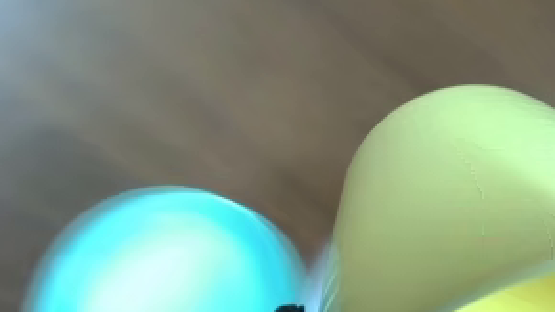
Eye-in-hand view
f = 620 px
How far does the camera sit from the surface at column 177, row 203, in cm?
33.3 cm or so.
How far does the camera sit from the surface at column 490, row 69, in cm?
38.9 cm or so.
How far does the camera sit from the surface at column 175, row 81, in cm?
33.3 cm or so.
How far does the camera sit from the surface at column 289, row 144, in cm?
35.2 cm or so.
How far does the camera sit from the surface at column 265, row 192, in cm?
34.9 cm or so.
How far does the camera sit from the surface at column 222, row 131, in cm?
34.1 cm or so.
